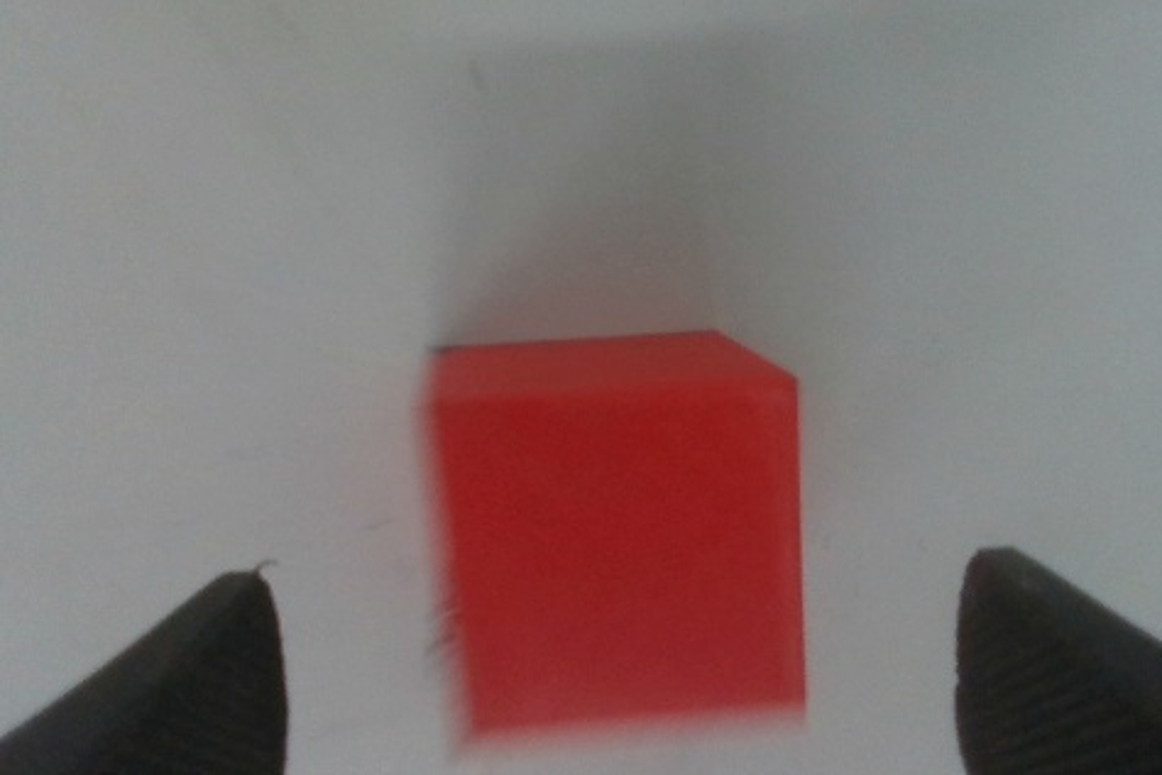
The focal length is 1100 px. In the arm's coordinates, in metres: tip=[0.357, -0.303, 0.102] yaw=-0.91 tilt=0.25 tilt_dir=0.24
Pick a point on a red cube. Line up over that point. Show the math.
Red cube: pixel (617, 441)
Spot straight below the gripper: (596, 525)
Offset right in the picture ≈ 0.003 m
Offset up in the picture ≈ 0.013 m
Picture right, in the arm's axes = (cos(yaw), sin(yaw)) = (cos(-0.91), sin(-0.91)) = (0.614, -0.790)
Picture up, in the arm's axes = (-sin(yaw), cos(yaw)) = (0.790, 0.614)
Move = offset right · picture right + offset up · picture up = 0.003 · (0.614, -0.790) + 0.013 · (0.790, 0.614) = (0.012, 0.006) m
Goal = tip + move = (0.357, -0.303) + (0.012, 0.006) = (0.369, -0.297) m
Distance to move = √(0.012² + 0.006²) = 0.013 m
Lined up already (within 0.02 m)? 0.013 < 0.02, so yes
